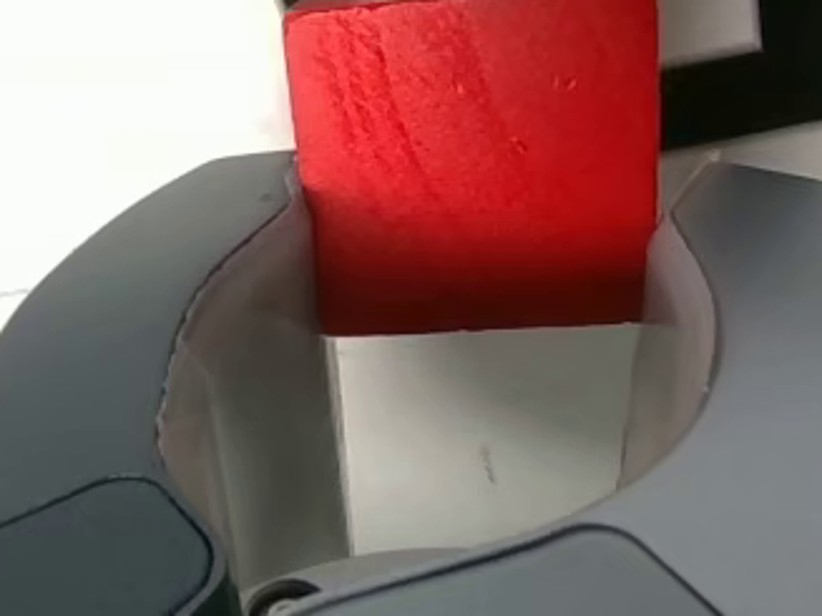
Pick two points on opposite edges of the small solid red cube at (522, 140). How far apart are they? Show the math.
Actual size ≈ 3.9 cm
Opposite edges: (299, 159), (658, 129)
Size in the image = √((658 − 299)² + (159 − 129)²) = 360 px
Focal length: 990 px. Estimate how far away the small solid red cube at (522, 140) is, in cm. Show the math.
Distance from the camera = focal length × actual size / size in the image = 990 × 3.9 / 360 = 10.7 cm
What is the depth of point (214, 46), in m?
0.185
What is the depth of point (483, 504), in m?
0.245
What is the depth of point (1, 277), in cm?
22.7
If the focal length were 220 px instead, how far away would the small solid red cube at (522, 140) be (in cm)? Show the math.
Distance from the camera = focal length × actual size / size in the image = 220 × 3.9 / 360 = 2.4 cm
